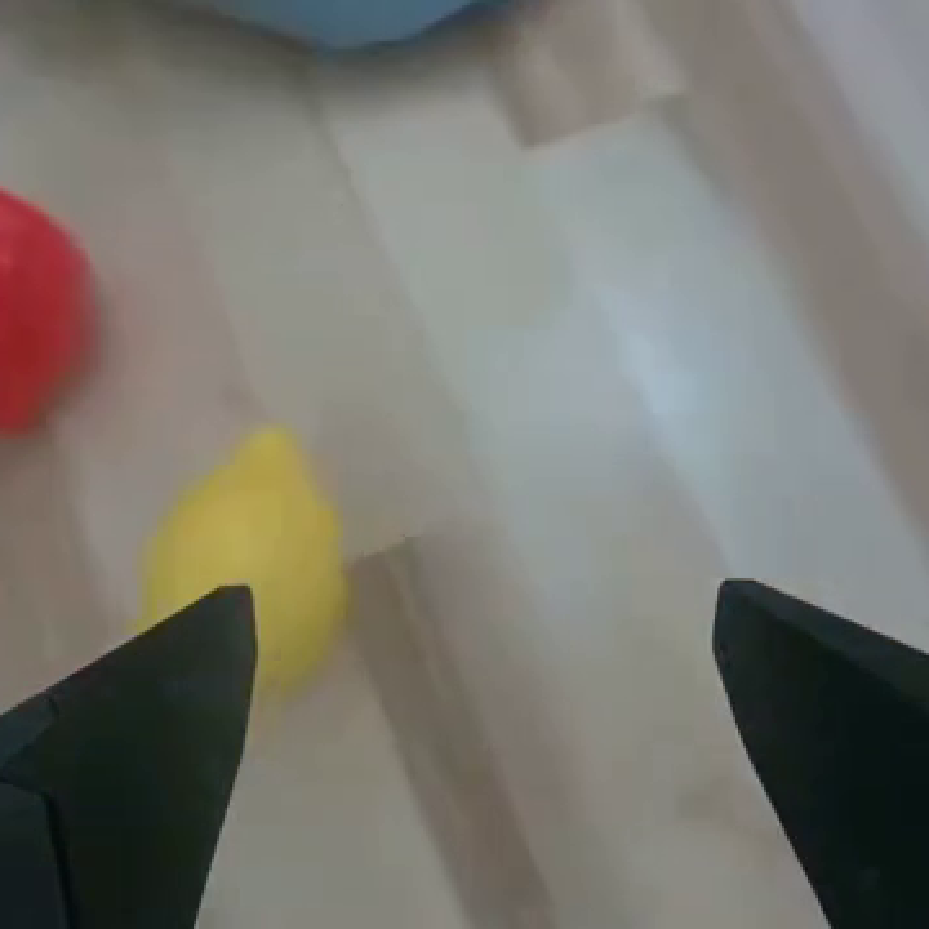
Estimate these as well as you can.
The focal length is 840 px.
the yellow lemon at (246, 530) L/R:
left
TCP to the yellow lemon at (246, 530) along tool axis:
5.6 centimetres
